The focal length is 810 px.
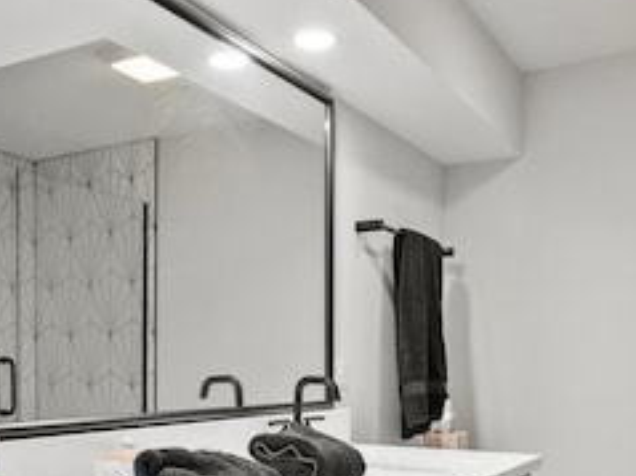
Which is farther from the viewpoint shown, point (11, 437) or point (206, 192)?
point (206, 192)

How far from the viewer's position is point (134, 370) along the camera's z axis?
1707 mm

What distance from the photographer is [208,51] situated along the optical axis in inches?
78.8

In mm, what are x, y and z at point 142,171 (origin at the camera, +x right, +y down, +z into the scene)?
(-384, -136, 1807)

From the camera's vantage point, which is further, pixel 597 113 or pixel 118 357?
pixel 597 113

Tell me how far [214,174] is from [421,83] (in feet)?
2.35

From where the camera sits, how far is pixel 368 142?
2.75m

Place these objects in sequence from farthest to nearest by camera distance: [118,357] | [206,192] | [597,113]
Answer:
1. [597,113]
2. [206,192]
3. [118,357]

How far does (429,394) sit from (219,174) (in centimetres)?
119

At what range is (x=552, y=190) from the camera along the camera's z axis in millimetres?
3133

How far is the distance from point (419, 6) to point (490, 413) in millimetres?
1583

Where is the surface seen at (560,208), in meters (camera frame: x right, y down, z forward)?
(0.90, -0.09, 3.11)

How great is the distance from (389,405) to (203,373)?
1044 mm

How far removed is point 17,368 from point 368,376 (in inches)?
55.6

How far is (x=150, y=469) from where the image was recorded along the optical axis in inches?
50.1

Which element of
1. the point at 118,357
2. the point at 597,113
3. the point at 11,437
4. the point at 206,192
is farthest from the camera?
the point at 597,113

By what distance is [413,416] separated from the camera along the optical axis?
8.84 ft

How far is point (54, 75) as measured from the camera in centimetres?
162

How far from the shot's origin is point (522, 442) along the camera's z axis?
305 cm

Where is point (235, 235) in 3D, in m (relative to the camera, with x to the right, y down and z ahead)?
(-0.21, 0.00, 2.09)

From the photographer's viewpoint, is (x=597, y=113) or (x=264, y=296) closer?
(x=264, y=296)

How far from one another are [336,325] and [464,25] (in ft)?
3.31

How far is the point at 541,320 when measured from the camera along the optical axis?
307 cm
